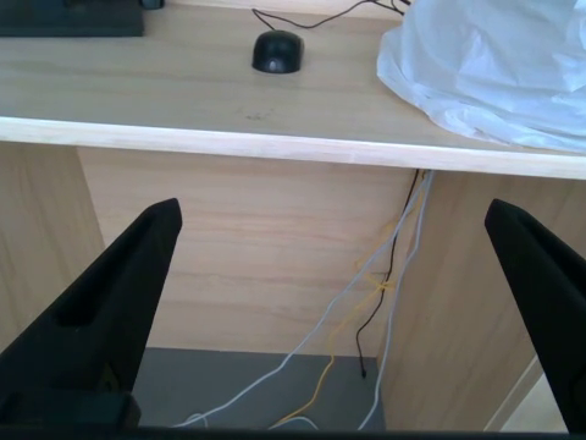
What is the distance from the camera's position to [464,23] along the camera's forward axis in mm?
285

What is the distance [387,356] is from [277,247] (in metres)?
0.430

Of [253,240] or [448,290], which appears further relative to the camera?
[253,240]

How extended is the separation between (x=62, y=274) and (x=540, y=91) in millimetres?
861

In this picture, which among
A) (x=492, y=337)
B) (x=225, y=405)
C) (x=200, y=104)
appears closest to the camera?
(x=200, y=104)

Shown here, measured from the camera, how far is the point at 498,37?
268 mm

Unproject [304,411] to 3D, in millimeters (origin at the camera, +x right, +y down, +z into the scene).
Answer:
(33, 528, 1090)

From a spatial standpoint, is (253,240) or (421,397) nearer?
(421,397)

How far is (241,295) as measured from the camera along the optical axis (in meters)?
1.096

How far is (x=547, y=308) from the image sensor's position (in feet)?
0.318

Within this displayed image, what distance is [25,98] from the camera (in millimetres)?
324

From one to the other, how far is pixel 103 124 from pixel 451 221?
1.965 feet

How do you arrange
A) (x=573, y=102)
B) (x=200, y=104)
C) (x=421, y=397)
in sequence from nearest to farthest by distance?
(x=573, y=102)
(x=200, y=104)
(x=421, y=397)

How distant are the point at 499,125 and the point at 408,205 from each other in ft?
1.895

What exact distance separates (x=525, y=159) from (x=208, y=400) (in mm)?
1069

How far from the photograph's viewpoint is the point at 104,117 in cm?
29.8

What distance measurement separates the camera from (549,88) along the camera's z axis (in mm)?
266

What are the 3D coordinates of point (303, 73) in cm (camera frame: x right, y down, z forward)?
(1.1, -15.1, 41.7)

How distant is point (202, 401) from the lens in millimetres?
1110

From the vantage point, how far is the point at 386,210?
35.13 inches

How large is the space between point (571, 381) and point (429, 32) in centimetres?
31.1

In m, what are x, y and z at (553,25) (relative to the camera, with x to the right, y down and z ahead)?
(0.159, -0.119, 0.239)

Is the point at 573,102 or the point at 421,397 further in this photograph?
the point at 421,397
